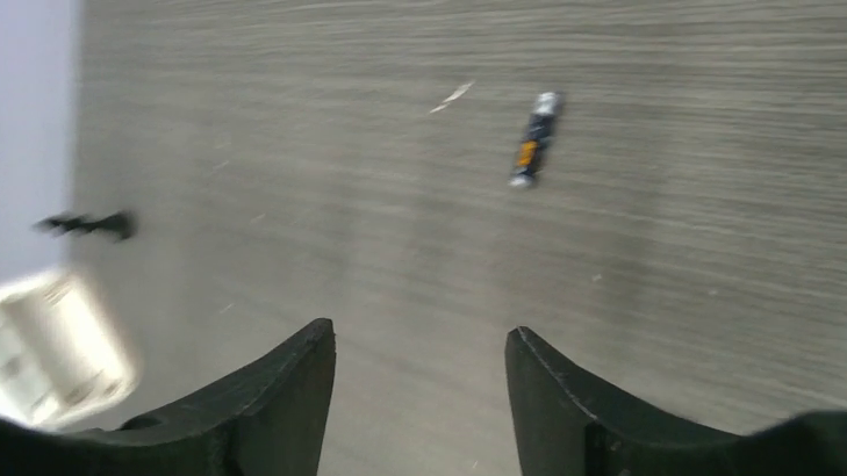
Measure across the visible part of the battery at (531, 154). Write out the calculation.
Real span ≈ 4.3 cm
Edges: (520, 188), (553, 92)
Span in the image = √((553 - 520)² + (188 - 92)²) = 102 px
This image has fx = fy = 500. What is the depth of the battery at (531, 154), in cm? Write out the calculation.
Depth = focal length × real span / span in the image = 500 × 4.3 / 102 = 21.1 cm
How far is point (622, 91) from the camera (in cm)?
20.7
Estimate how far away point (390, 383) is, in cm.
28.1
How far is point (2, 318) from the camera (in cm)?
15.9
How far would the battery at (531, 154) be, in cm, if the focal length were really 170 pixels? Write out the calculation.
Depth = focal length × real span / span in the image = 170 × 4.3 / 102 = 7.2 cm
